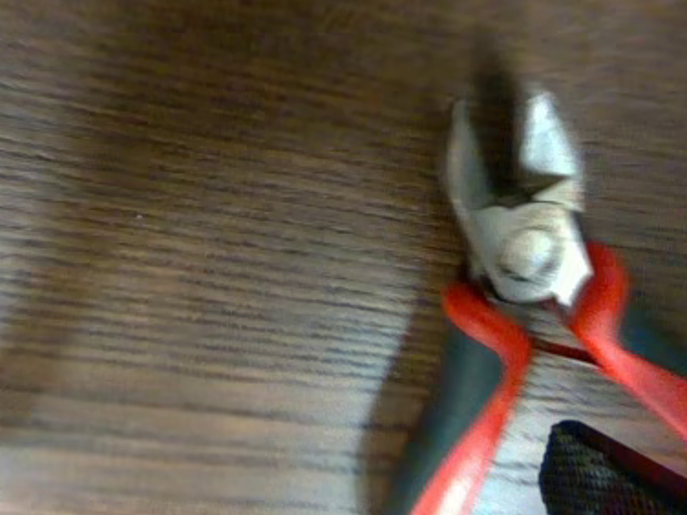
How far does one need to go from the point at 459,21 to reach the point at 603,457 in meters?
0.06

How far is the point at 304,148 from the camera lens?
0.08m

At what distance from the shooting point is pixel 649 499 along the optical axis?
0.08 meters

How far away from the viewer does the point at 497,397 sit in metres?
0.10

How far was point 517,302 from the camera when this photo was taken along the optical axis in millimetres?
94

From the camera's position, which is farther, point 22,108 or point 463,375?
point 463,375

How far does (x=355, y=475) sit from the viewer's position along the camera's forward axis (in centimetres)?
11.1

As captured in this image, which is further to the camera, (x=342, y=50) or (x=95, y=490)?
(x=95, y=490)

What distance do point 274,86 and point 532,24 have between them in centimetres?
3.4

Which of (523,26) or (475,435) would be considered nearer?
(523,26)

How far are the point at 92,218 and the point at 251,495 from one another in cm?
6.0

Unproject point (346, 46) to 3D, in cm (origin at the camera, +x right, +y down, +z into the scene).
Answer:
(0.0, -2.7, 7.7)

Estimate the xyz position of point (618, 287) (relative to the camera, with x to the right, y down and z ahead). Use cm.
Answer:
(4.0, 0.4, 9.3)

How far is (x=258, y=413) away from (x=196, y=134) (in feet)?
0.16

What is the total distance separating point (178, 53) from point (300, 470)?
0.07 m

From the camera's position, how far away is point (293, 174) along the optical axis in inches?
3.28

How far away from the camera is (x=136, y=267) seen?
8.6 centimetres

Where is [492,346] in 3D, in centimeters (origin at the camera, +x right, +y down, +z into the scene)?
(2.2, 1.4, 9.5)

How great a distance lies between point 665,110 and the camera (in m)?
0.09

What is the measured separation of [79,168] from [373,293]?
0.155 feet

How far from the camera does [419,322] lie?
0.10 m
